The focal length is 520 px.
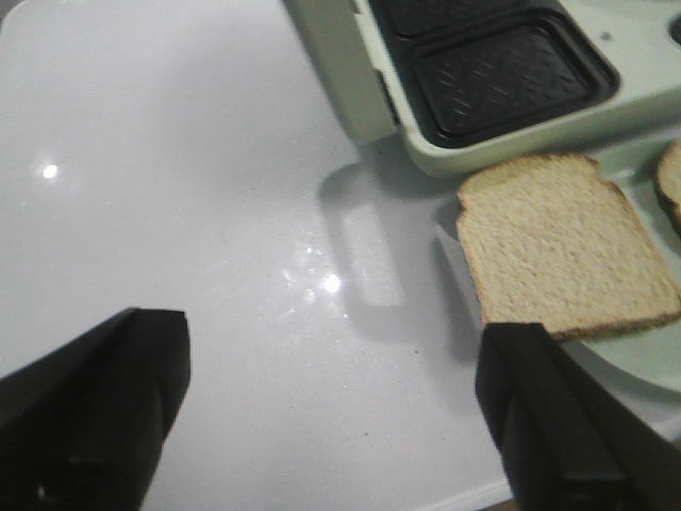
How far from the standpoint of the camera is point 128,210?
47.2 centimetres

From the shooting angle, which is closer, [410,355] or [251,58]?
[410,355]

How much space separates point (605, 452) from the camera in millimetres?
72

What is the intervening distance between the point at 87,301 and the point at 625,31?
0.458 metres

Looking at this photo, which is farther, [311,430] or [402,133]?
[402,133]

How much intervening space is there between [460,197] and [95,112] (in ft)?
1.375

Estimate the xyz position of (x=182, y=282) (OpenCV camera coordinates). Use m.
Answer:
(-0.126, 0.040, 0.414)

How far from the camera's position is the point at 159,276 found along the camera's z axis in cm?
42.3

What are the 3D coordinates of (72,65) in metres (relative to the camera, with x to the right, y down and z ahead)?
(-0.322, -0.200, 0.632)

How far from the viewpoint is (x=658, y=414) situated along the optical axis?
0.290 metres

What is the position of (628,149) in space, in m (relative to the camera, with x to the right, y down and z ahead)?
(0.201, -0.057, 0.368)

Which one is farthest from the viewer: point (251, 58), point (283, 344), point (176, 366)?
point (251, 58)

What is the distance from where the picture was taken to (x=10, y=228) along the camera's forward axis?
1.622 feet

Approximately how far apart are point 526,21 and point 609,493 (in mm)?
412

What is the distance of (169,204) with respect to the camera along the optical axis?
46.5 centimetres

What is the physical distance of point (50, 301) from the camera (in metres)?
0.433

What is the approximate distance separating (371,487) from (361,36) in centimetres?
24.9

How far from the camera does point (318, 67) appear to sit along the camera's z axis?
0.905 feet

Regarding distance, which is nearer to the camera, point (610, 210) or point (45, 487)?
point (45, 487)

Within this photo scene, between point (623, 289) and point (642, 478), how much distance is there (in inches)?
10.25

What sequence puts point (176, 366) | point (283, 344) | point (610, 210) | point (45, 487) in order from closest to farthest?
point (45, 487)
point (176, 366)
point (610, 210)
point (283, 344)

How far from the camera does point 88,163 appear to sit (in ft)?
1.714

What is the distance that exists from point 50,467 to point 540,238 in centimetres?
30.7
